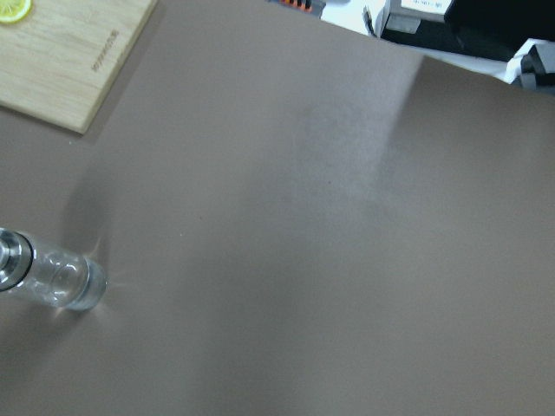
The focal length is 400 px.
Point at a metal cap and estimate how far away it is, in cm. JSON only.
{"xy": [16, 253], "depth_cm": 33.3}
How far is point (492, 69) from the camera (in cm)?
66.3
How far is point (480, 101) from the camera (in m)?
0.561
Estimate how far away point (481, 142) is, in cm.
54.3
